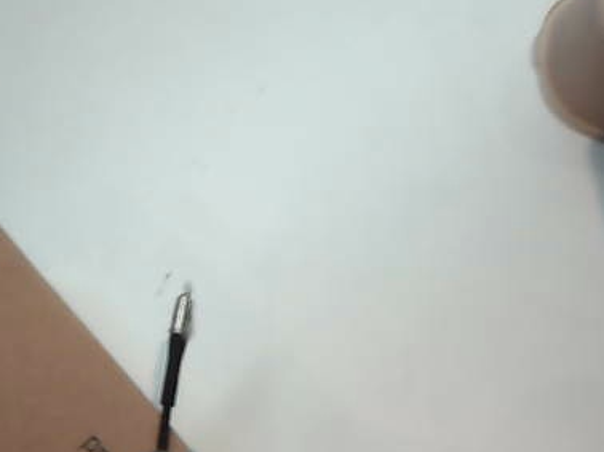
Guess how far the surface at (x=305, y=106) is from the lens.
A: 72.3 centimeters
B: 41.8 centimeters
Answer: B
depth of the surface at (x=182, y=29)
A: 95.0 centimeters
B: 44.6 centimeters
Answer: B
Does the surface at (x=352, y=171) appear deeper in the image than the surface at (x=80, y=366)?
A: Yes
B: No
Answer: A
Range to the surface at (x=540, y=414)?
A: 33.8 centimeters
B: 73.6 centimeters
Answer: A
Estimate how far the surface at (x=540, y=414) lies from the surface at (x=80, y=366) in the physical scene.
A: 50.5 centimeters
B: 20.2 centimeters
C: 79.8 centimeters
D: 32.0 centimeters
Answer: B
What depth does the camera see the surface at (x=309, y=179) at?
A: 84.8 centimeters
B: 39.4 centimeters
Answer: B
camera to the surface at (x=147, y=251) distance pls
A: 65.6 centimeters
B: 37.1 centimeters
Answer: B
